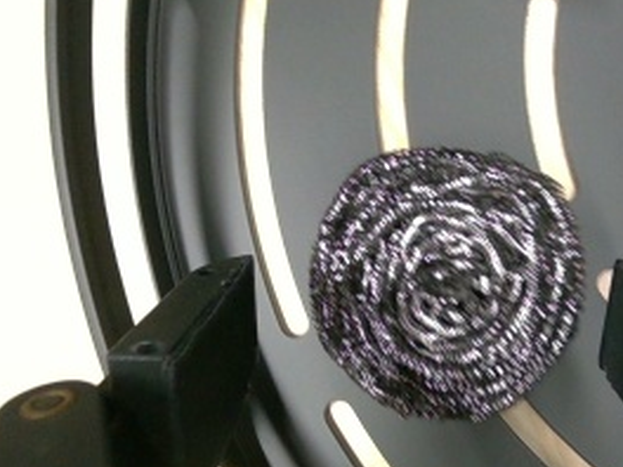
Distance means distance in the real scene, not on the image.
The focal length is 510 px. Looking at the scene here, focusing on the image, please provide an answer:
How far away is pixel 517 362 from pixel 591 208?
0.06 m

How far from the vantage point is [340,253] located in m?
0.11

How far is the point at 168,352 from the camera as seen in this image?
68 millimetres

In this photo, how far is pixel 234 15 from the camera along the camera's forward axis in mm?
152

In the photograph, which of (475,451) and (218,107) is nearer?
(475,451)

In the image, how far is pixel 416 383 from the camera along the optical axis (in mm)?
103

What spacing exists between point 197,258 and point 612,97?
122 millimetres

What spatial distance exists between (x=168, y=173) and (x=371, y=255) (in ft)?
0.25

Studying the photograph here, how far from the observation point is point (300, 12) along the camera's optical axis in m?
0.15

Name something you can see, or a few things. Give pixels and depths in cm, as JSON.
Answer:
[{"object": "steel scourer", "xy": [447, 279], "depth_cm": 9.9}]

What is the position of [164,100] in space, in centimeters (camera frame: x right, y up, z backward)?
(-4.2, 3.8, -15.6)

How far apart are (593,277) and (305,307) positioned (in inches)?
3.08

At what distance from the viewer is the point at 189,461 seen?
71 millimetres

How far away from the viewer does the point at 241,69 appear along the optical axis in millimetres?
152

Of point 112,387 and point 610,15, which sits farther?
point 610,15

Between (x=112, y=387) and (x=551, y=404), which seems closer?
(x=112, y=387)

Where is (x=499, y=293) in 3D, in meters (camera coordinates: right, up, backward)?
(0.037, -0.012, -0.096)

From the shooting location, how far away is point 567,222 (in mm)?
97
